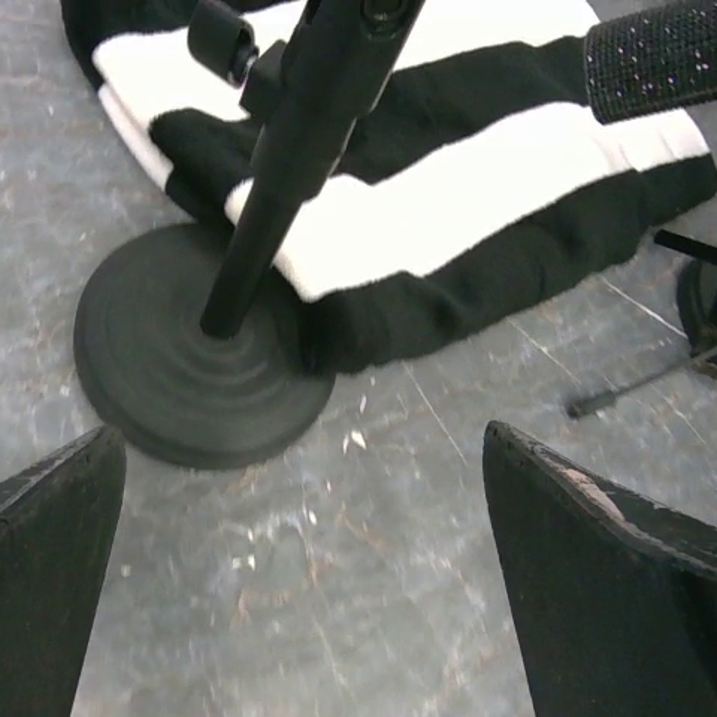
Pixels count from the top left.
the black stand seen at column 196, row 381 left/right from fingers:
42 mm left.
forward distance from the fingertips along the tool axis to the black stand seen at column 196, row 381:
75 mm.
